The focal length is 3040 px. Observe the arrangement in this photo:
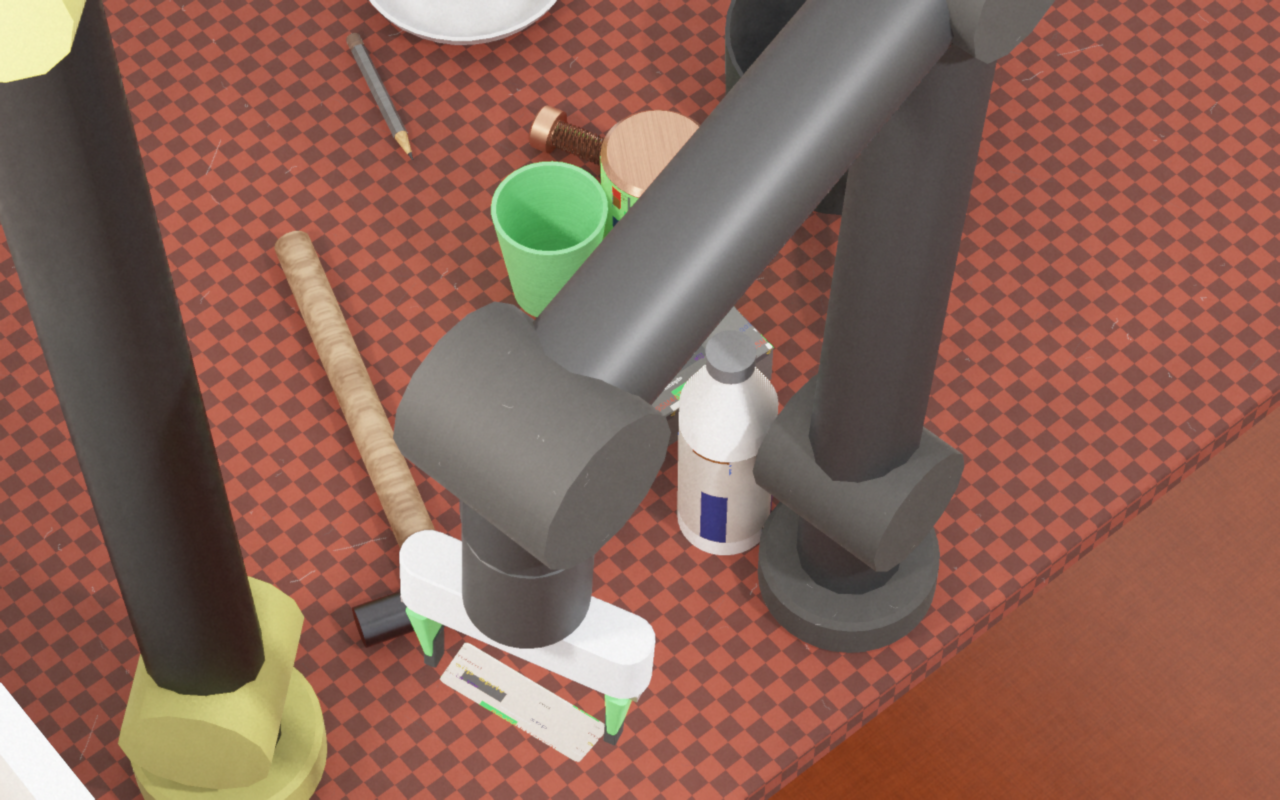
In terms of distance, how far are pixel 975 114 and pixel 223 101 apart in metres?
0.764

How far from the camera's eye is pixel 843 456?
1.746 meters

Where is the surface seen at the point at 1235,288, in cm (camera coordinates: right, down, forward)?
(39.9, -7.5, 203.5)

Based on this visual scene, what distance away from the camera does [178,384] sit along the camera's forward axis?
4.852ft

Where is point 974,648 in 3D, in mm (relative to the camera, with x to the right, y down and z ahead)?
(308, 229, 2803)

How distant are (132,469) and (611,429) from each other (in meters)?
0.299

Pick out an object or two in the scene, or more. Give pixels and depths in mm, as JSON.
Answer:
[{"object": "pencil", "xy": [379, 91], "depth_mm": 2117}, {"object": "cup", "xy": [547, 224], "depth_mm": 2023}]

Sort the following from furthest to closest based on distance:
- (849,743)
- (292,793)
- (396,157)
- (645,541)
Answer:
1. (849,743)
2. (396,157)
3. (645,541)
4. (292,793)

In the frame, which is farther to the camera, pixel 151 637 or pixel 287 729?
pixel 287 729

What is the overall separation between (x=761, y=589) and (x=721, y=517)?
0.176 ft

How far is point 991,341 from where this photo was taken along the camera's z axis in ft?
6.600

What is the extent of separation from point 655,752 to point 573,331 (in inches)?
21.41

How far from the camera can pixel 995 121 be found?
2114mm

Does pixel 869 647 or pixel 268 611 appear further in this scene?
pixel 869 647

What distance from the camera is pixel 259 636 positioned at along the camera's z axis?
1.718m

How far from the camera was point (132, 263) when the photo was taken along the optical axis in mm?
1386

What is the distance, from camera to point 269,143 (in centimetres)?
210.4

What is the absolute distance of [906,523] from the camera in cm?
178.0
